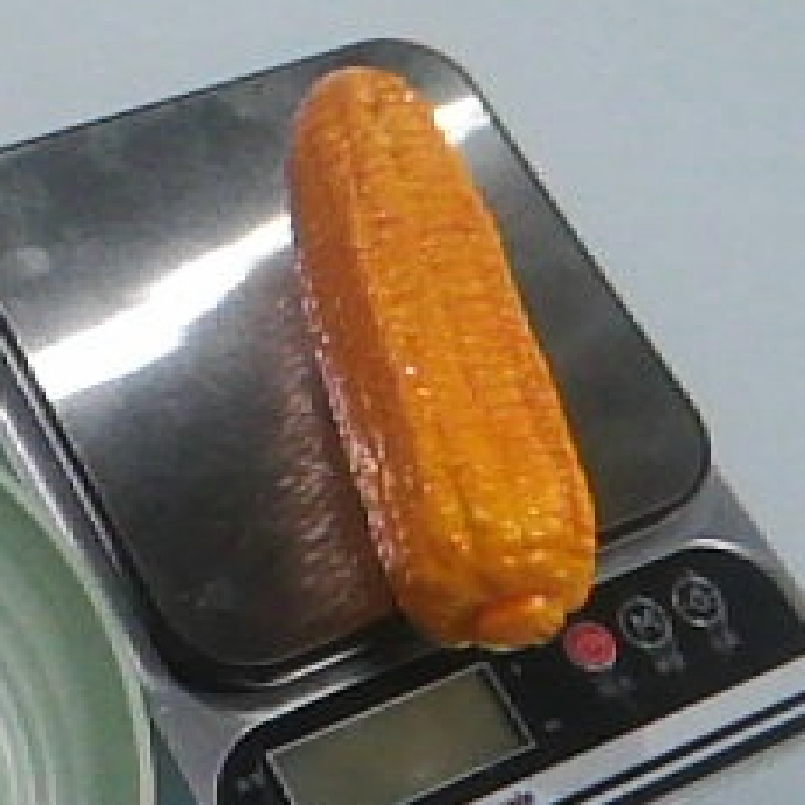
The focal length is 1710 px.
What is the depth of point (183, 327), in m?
0.374
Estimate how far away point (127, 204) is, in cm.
38.7
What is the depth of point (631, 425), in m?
0.380
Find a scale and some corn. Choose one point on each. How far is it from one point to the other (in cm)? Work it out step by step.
Scale: pixel (383, 771), depth ≈ 35.1 cm
Corn: pixel (428, 351), depth ≈ 33.3 cm
Gap across the image ≈ 8.3 cm
Depth gap = 35.1 - 33.3 = 1.8 cm
Distance = √(gap across the image² + depth gap²) = √(8.3² + 1.8²) = 8.5 cm
